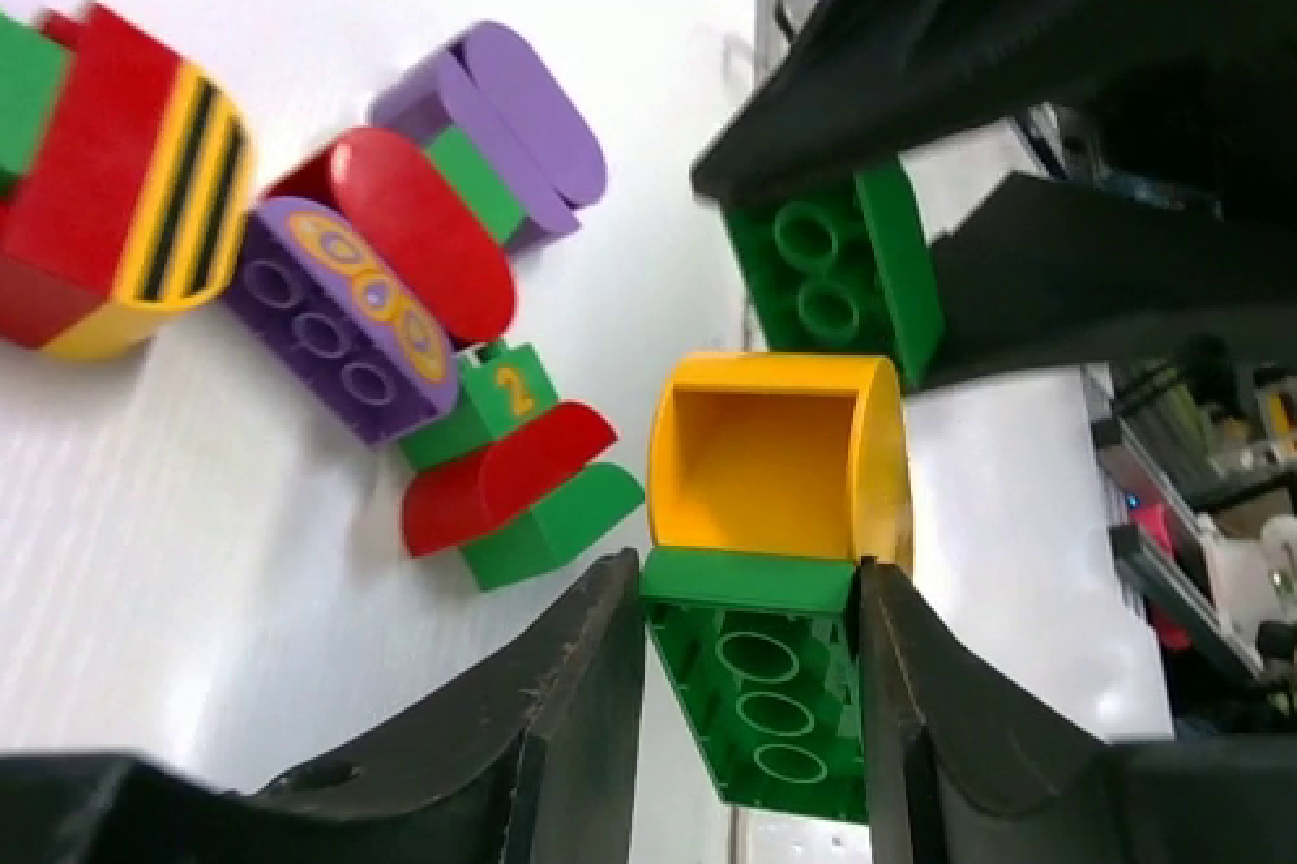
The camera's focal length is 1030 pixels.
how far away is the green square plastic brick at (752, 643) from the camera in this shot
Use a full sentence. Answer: Along the camera's viewing axis, the green square plastic brick at (752, 643) is 0.153 m out.
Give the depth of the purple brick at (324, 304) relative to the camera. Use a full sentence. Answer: The z-distance from the camera to the purple brick at (324, 304) is 0.243 m.
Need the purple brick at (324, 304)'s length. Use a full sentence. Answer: A ruler laid along the purple brick at (324, 304) would read about 0.060 m.
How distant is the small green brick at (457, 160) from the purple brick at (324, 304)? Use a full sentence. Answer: In the real scene, the purple brick at (324, 304) and the small green brick at (457, 160) are separated by 0.064 m, point to point.
